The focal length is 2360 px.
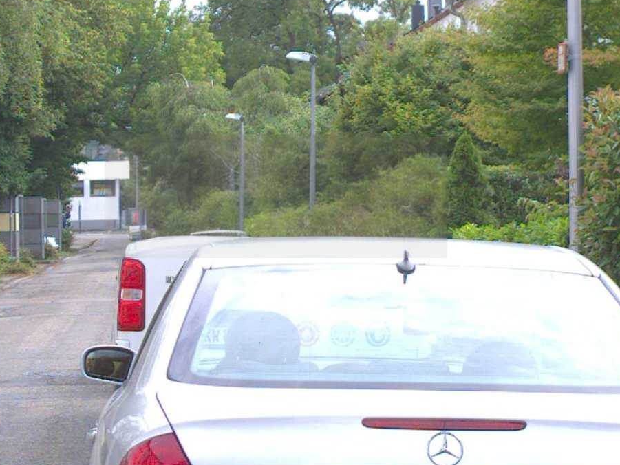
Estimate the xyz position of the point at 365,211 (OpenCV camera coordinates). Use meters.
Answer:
(0.31, -0.12, 13.39)

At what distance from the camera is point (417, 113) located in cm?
3514

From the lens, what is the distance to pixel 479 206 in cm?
2455

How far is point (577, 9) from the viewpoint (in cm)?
1916

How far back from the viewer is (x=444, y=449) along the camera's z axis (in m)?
5.52

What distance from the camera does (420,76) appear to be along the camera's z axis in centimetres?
3567

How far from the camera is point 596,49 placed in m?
19.5

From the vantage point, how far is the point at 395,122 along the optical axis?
117 feet

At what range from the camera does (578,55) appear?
18.6 m

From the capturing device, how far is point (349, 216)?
13.4 meters
